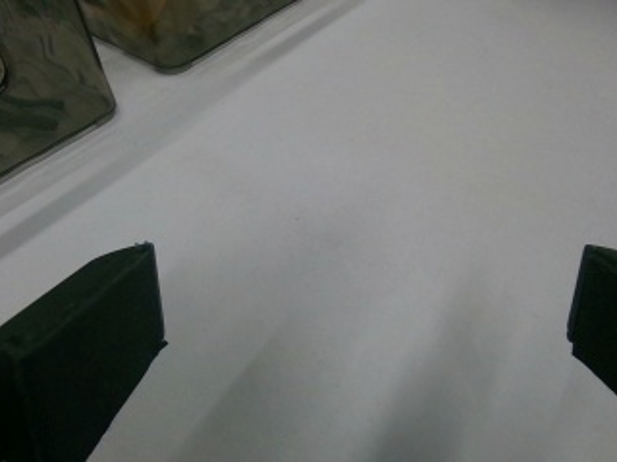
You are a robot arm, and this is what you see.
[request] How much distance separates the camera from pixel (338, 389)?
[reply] 122 mm
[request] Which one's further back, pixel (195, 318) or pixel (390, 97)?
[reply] pixel (390, 97)
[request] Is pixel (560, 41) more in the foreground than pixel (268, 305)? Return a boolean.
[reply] false
